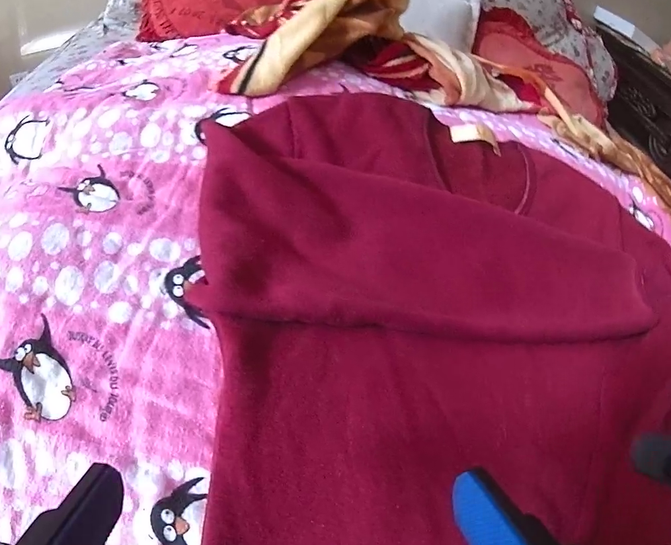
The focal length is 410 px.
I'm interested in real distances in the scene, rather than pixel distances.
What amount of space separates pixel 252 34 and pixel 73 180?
11.15 inches

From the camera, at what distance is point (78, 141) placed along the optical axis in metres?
0.269

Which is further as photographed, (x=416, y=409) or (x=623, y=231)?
(x=623, y=231)

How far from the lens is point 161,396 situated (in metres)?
0.179

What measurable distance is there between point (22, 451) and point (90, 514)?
0.117 meters

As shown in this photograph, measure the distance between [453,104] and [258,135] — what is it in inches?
9.62

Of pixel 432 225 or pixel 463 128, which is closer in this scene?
pixel 432 225

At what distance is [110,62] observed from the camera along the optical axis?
44.7 centimetres

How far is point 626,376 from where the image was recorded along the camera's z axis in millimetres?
246

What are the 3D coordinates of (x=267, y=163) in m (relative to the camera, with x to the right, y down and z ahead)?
(-0.043, -0.074, 0.263)

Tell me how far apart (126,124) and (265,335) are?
21.7 centimetres

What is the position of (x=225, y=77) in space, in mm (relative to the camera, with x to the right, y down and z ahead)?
(-89, -175, 316)

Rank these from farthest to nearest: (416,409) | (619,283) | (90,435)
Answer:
(619,283) → (416,409) → (90,435)

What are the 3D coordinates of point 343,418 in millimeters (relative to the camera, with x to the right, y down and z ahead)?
(5, 70, 188)

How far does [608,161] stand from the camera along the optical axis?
0.569 meters

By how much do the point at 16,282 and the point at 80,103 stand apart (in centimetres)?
19.7

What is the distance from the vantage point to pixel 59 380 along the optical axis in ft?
0.546

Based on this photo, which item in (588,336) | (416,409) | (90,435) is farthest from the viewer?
(588,336)

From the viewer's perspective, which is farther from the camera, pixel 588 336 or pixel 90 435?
pixel 588 336

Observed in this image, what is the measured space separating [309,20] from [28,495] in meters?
0.416

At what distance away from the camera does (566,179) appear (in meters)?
0.335

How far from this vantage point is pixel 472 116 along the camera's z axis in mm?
406

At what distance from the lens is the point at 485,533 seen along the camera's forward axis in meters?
0.079
